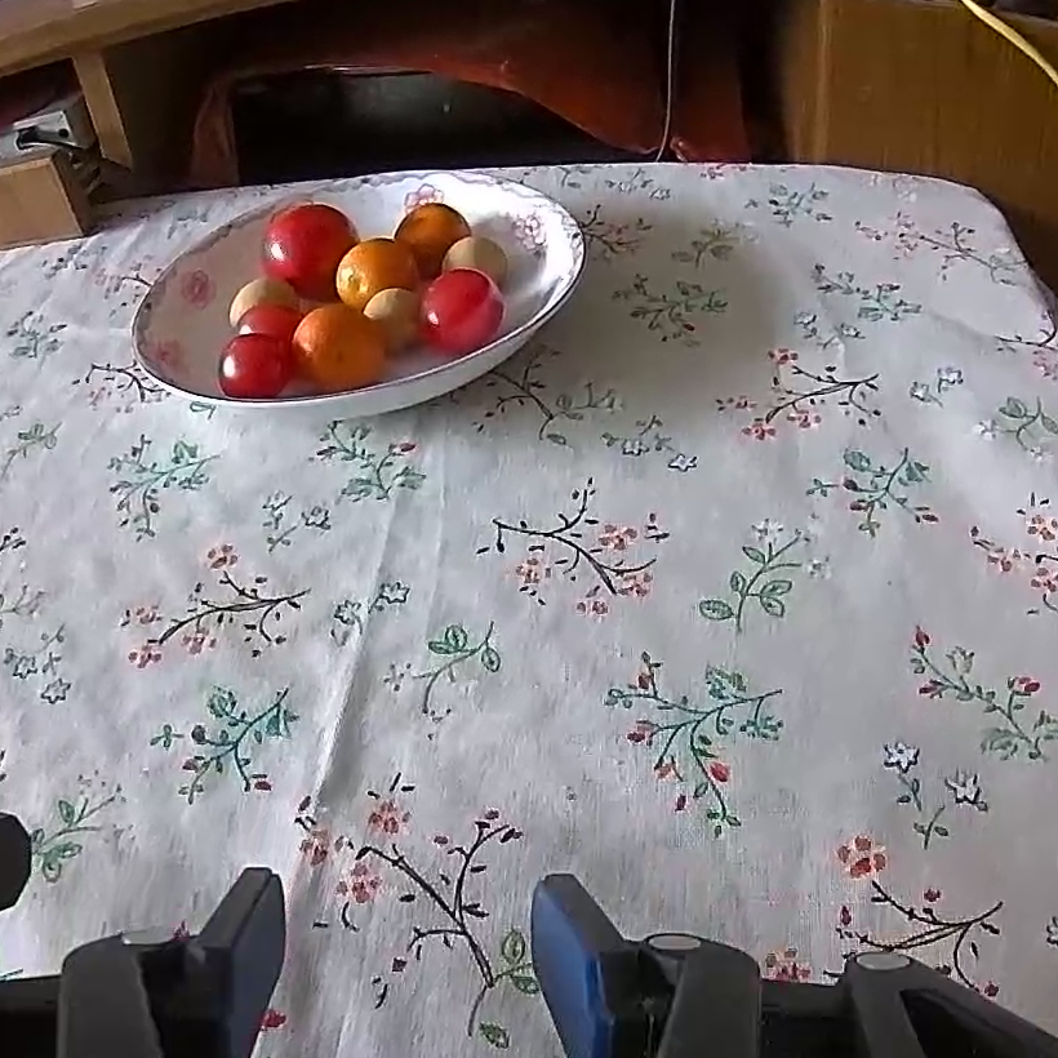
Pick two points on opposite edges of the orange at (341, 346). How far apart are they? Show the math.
Real size ≈ 3.2 cm
Edges: (298, 357), (382, 336)
Apparent size = √((382 − 298)² + (357 − 336)²) = 87 px
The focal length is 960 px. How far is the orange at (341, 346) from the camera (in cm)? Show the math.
Distance = focal length × real size / apparent size = 960 × 3.2 / 87 = 35.3 cm
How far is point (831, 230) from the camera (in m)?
0.379
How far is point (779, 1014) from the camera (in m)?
0.086
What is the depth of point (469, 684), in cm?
27.1
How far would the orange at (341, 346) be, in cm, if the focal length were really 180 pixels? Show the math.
Distance = focal length × real size / apparent size = 180 × 3.2 / 87 = 6.6 cm
